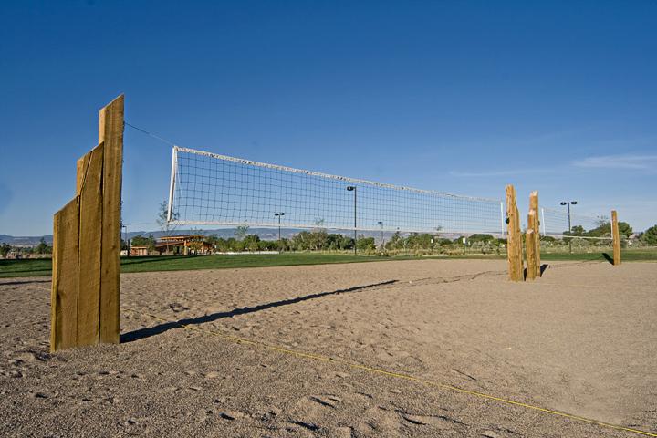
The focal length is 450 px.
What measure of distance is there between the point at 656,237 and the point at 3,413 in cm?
5628

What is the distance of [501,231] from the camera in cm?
1408

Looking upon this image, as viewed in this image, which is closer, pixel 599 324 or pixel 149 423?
pixel 149 423

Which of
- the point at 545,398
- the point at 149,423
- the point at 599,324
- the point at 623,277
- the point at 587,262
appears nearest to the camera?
the point at 149,423

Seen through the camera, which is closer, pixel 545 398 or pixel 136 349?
pixel 545 398

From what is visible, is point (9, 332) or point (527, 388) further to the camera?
point (9, 332)

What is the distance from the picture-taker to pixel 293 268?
44.7ft

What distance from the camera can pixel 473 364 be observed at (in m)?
3.19

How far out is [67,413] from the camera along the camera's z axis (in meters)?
2.06

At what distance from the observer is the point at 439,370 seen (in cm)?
301

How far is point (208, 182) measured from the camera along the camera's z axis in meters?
9.02

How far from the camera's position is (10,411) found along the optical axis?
6.76 feet

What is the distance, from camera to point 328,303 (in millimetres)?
5824

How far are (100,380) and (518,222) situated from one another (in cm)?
884

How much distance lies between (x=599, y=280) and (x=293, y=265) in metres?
8.81

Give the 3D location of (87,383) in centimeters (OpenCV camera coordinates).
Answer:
(-134, 92, 251)

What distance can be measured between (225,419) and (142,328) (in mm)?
2434

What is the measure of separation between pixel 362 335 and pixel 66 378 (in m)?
2.30

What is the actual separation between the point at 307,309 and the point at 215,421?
332cm

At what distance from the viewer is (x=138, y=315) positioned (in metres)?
4.79

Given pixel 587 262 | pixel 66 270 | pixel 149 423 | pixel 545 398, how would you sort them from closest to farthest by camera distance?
1. pixel 149 423
2. pixel 545 398
3. pixel 66 270
4. pixel 587 262

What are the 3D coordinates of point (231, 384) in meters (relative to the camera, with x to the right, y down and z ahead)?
(-0.55, 0.94, 2.54)

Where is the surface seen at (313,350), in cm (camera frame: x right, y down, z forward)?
(-11, 100, 340)
